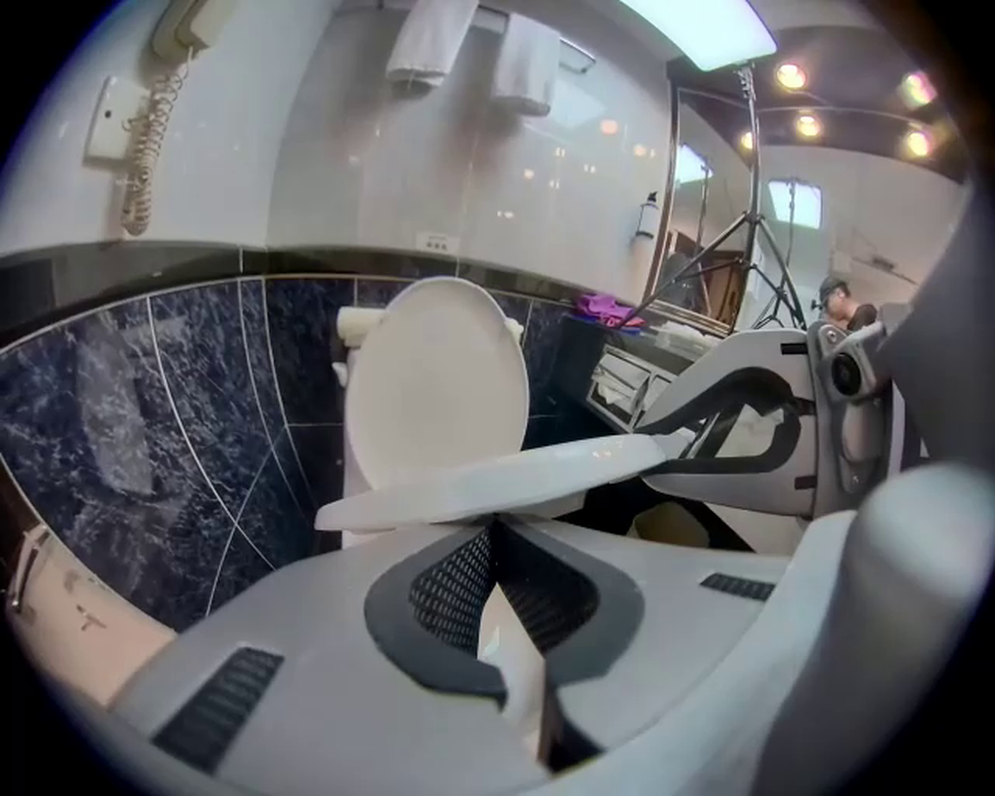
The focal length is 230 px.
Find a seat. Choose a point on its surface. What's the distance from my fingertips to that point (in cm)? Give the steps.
Where the fingertips would meet: at (508, 502), depth ≈ 11.0 cm
Seat: at (513, 476), depth ≈ 8.9 cm
Ahead = object depth - fingertip depth = 8.9 - 11.0 = -2.1 cm
Right of the fingertips ≈ 0.0 cm
Down from the fingertips ≈ -2.1 cm
Total distance = √(ahead² + right² + down²) = √((-2.1)² + 0.0² + (-2.1)²) = 3.0 cm
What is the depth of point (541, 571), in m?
0.07
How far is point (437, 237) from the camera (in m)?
0.48
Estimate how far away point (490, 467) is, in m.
0.09
